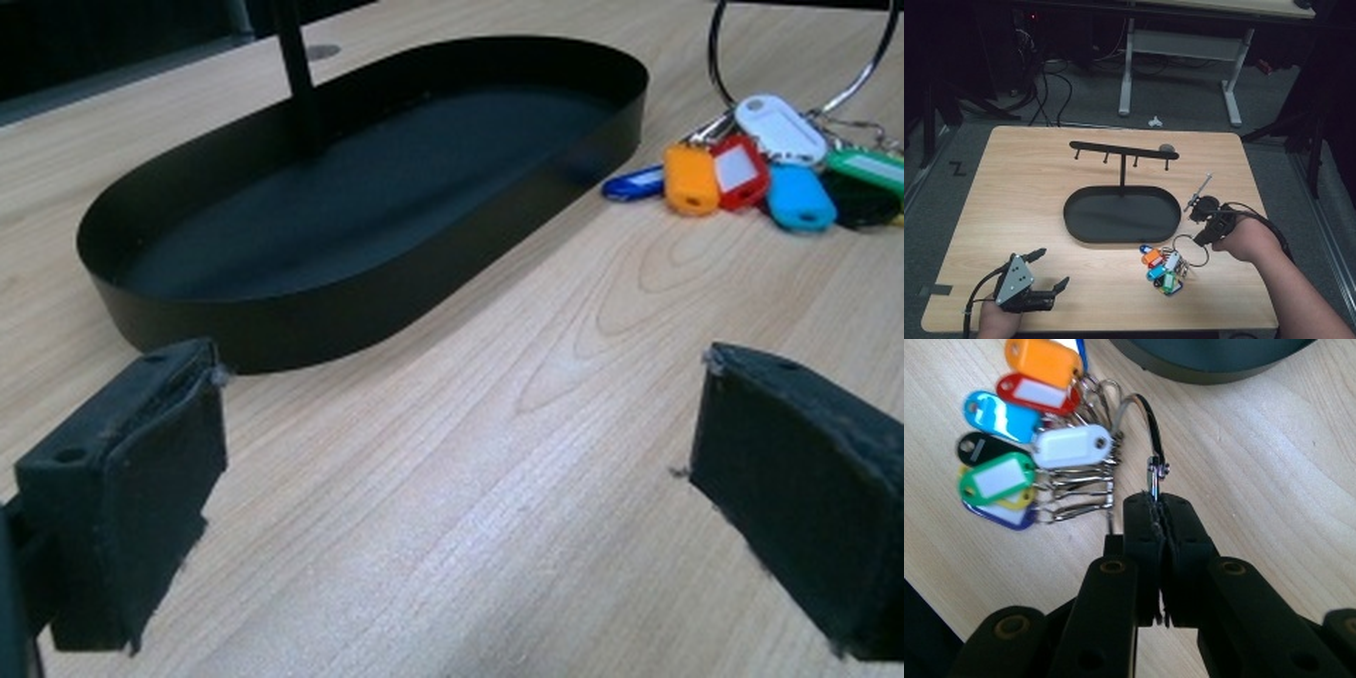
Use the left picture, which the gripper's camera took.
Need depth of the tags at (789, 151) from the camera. Approximately 27.4 centimeters
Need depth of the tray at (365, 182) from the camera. Approximately 31.1 centimeters
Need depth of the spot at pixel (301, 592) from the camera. Approximately 14.5 centimeters
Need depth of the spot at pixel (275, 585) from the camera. Approximately 14.6 centimeters
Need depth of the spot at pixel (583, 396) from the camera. Approximately 19.0 centimeters
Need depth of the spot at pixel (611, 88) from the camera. Approximately 35.1 centimeters
